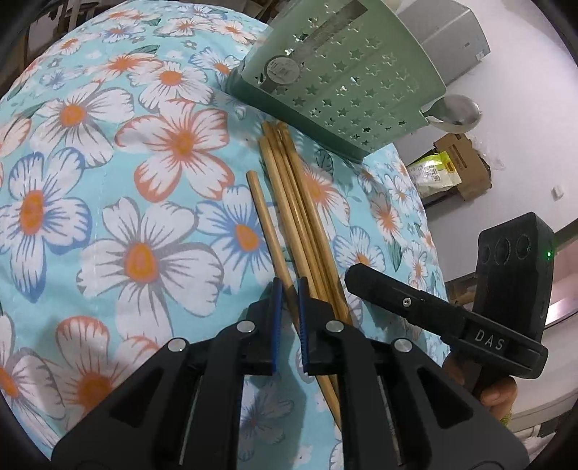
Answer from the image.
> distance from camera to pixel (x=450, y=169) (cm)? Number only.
120.7
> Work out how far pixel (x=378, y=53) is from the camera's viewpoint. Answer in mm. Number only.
111
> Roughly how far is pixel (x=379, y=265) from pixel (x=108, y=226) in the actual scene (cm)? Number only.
19.8
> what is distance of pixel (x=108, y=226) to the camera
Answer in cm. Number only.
7.5
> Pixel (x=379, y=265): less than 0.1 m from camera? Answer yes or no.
No.
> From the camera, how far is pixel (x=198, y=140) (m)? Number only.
0.117
